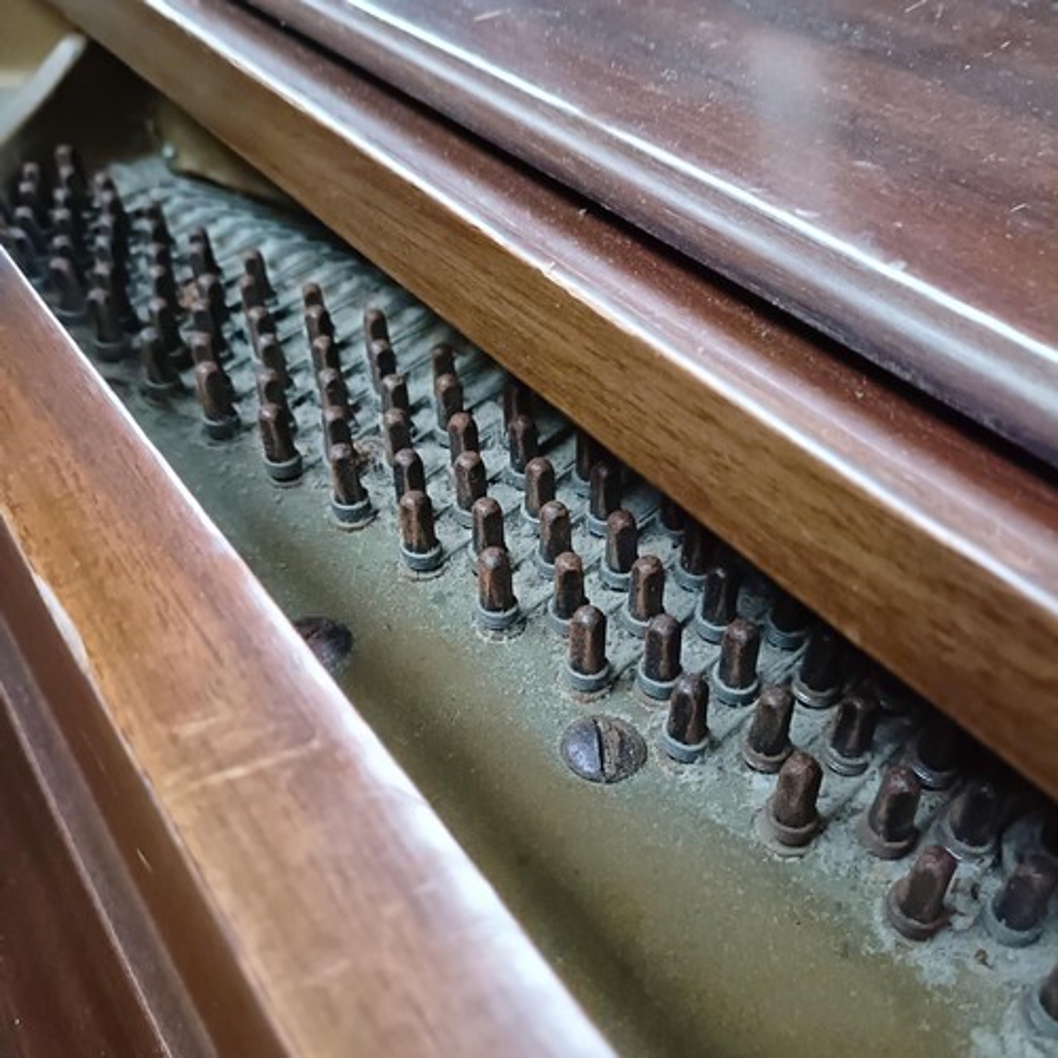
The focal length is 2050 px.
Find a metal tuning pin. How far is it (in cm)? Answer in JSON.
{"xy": [792, 807], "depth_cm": 48.1}
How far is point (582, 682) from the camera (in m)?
0.523
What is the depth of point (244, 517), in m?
0.598
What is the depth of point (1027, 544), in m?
0.389
